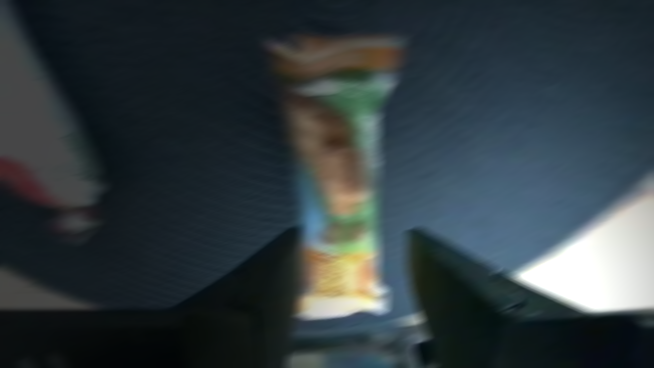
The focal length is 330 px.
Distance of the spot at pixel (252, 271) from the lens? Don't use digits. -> seventy-one millimetres
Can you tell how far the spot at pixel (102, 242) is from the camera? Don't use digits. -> one hundred fifty-nine millimetres
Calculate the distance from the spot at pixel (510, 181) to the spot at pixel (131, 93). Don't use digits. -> one hundred eighty millimetres
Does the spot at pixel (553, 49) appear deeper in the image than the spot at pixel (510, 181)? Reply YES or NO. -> NO
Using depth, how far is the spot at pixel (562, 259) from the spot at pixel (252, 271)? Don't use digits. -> two hundred twenty-two millimetres
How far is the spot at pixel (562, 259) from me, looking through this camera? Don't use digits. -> two hundred thirteen millimetres
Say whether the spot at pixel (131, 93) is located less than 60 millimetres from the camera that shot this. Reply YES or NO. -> NO
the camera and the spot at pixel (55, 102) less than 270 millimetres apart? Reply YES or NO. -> YES
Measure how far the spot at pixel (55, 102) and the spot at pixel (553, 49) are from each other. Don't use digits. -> one hundred ninety-nine millimetres
